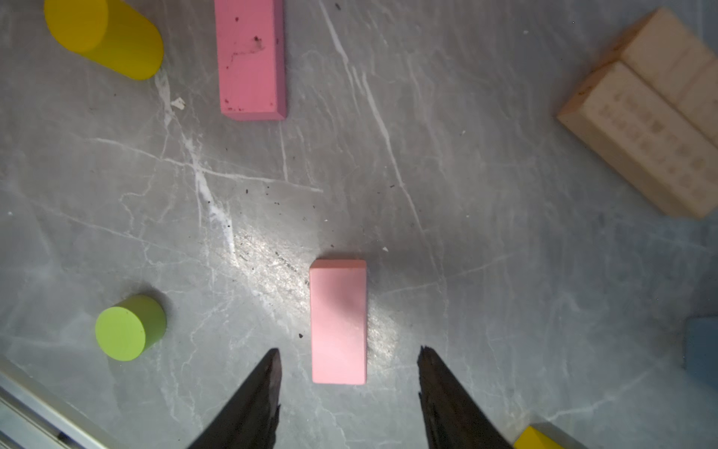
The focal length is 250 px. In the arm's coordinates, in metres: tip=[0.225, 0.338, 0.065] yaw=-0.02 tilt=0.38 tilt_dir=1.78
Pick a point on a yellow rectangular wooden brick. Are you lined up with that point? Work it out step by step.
Yellow rectangular wooden brick: pixel (617, 114)
Spot straight below the gripper: (354, 315)
Offset right in the image ≈ 0.117 m
Offset up in the image ≈ 0.091 m
Image right, in the arm's axes = (cos(yaw), sin(yaw)) = (cos(-0.02), sin(-0.02)) = (1.000, -0.020)
Image up, in the arm's axes = (-sin(yaw), cos(yaw)) = (0.020, 1.000)
Move = offset right × image right + offset up × image up = 0.117 × (1.000, -0.020) + 0.091 × (0.020, 1.000) = (0.119, 0.089) m
Goal = tip + move = (0.225, 0.338) + (0.119, 0.089) = (0.344, 0.427) m
Length of the move = √(0.119² + 0.089²) = 0.149 m
Lined up (within 0.02 m)? 0.149 ≥ 0.02, so no
